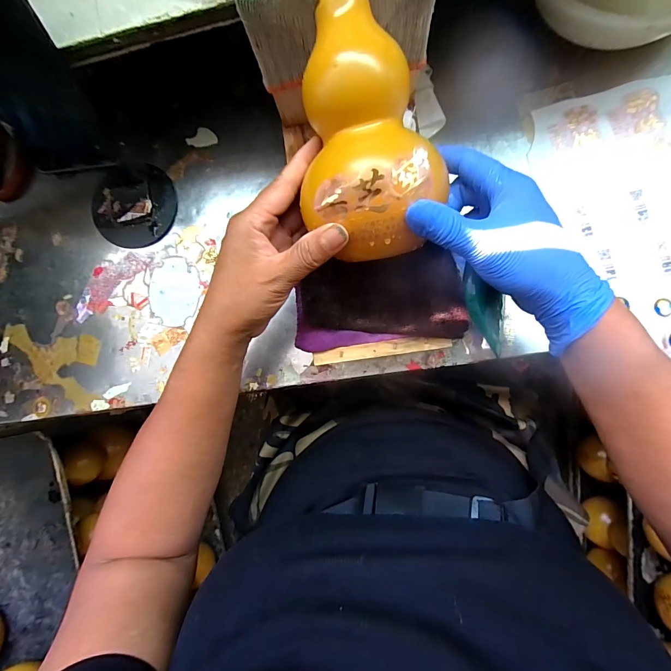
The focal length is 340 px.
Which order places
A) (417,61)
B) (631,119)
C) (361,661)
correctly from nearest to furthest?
(361,661) → (417,61) → (631,119)

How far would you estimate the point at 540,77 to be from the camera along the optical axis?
1.116 ft

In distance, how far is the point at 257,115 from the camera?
370mm

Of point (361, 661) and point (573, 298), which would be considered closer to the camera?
point (361, 661)

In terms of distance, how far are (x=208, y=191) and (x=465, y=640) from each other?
41.2cm

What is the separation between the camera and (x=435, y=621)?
6.68 inches

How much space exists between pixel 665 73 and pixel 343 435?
18.25 inches

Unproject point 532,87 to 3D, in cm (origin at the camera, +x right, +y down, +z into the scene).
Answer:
(19.6, -24.7, 34.2)

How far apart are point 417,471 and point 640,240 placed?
296 millimetres

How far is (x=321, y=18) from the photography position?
8.29 inches

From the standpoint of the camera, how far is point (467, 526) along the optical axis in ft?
0.687

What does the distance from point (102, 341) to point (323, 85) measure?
0.325m

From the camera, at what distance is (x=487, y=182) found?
23.0 cm

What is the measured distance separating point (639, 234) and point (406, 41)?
26.7 cm

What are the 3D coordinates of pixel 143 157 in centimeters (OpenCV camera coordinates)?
(-20.5, -19.0, 36.8)

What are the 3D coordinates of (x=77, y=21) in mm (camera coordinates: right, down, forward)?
(-181, -220, 241)

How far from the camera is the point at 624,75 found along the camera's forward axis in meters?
0.325

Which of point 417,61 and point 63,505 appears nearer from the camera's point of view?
point 417,61

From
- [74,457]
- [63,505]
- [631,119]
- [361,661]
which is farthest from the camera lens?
[74,457]

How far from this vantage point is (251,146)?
1.207 feet

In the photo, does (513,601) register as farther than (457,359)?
No

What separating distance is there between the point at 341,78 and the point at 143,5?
15.7 centimetres

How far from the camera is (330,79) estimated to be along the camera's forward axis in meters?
0.209
